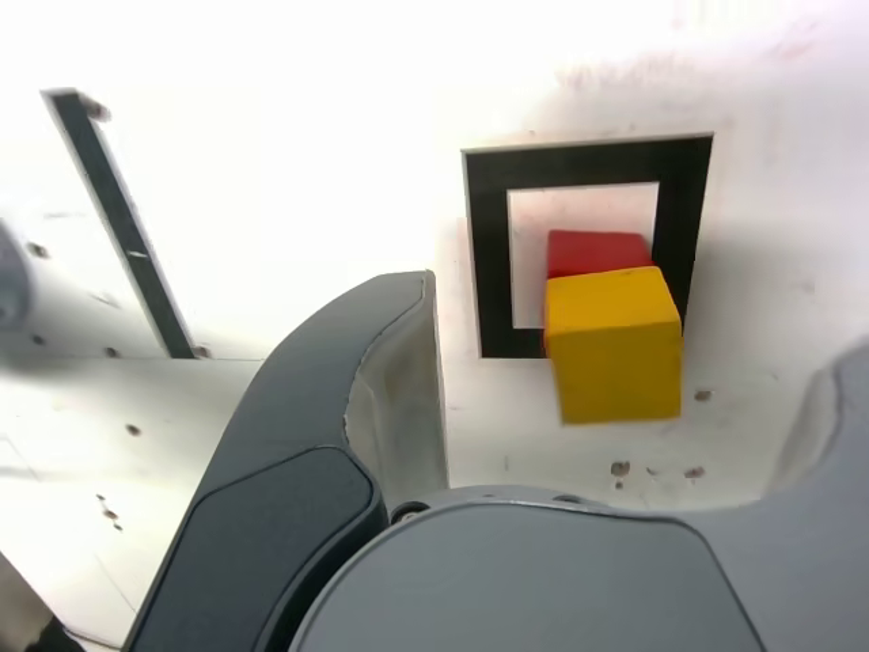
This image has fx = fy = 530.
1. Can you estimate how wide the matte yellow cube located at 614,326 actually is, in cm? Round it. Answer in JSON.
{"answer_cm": 4}
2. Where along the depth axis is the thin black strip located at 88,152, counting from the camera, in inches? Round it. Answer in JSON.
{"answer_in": 10}
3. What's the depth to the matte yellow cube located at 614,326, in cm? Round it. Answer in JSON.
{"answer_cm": 17}
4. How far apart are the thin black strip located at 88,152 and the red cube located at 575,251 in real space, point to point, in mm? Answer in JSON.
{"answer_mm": 234}
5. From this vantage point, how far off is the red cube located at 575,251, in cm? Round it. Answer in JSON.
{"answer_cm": 22}
